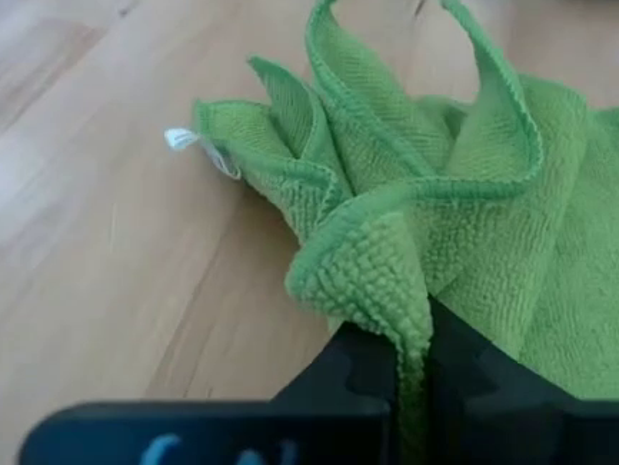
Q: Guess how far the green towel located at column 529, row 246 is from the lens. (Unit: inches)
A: 5.0
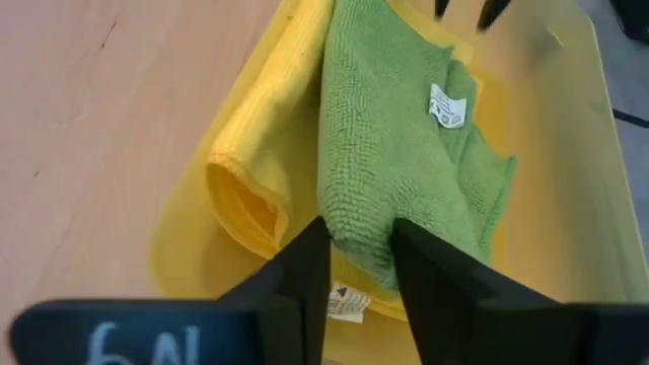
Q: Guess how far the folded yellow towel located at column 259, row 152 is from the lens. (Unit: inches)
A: 4.2
